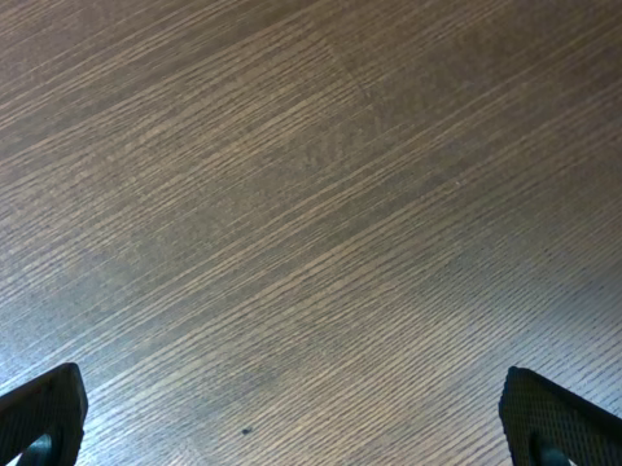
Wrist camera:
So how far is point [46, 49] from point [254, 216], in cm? 14.5 cm
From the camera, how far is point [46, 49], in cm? 21.9 cm
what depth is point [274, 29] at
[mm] 227 mm
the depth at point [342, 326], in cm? 21.2 cm
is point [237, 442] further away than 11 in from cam No
